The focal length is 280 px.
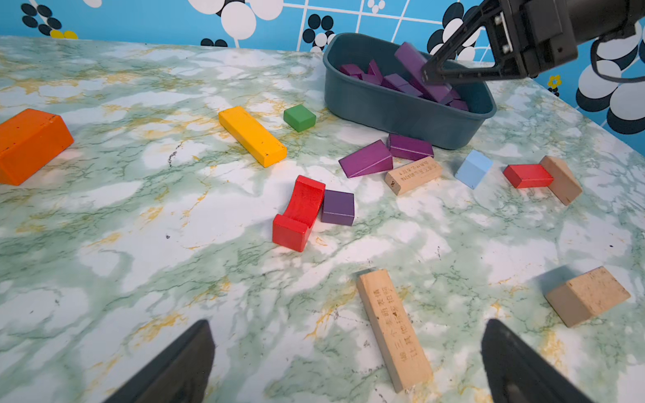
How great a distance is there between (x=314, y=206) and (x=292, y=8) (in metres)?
0.382

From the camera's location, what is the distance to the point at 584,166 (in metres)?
0.421

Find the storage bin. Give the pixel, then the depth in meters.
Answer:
(395, 117), 0.355 meters

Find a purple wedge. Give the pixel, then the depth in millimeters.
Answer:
[365, 158], 322 millimeters

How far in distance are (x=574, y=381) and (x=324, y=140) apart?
0.316 meters

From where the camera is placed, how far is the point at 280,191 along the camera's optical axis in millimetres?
288

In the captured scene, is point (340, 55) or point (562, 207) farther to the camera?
point (340, 55)

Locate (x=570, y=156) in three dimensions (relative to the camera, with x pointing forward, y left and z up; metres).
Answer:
(0.433, -0.420, 0.072)

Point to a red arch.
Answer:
(297,213)

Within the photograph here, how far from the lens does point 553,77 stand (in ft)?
2.151

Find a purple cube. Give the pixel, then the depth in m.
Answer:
(338,208), 0.266 m

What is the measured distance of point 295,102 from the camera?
39.5 cm

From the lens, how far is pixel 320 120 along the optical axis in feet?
1.246

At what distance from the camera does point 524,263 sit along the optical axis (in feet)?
0.917

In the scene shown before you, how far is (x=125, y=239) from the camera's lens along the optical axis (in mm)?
234

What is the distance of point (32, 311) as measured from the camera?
19.6cm

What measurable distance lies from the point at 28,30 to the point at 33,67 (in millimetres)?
96

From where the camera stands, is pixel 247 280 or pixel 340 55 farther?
pixel 340 55

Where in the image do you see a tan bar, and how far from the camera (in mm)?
[393,330], 206 mm

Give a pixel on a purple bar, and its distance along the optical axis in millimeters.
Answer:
[410, 146], 352 millimeters

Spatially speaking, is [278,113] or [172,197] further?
[278,113]

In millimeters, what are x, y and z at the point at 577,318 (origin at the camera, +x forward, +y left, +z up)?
(232, -221, -95)

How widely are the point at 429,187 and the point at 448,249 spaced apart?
81mm
